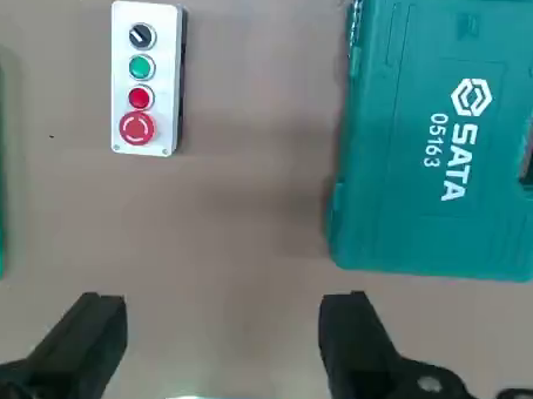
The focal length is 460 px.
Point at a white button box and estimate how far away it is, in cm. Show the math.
Position in the image: (167, 83)
Edges: (143, 153), (149, 2)
Span in pixels = sqrt((149 - 143)**2 + (153 - 2)**2) = 151 px
True span ~ 16.7 cm
Distance = focal length * true span / span in pixels = 460 * 16.7 / 151 = 50.9 cm
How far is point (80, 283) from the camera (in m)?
0.655
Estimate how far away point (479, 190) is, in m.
0.525
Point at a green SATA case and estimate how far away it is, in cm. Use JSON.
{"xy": [461, 123], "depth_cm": 50.5}
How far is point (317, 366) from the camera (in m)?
0.678
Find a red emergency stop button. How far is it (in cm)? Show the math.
Position in the image: (136, 126)
Edges: (137, 110), (137, 146)
Span in pixels = 146 - 110 = 36 px
True span ~ 4.0 cm
Distance = focal length * true span / span in pixels = 460 * 4.0 / 36 = 51.1 cm
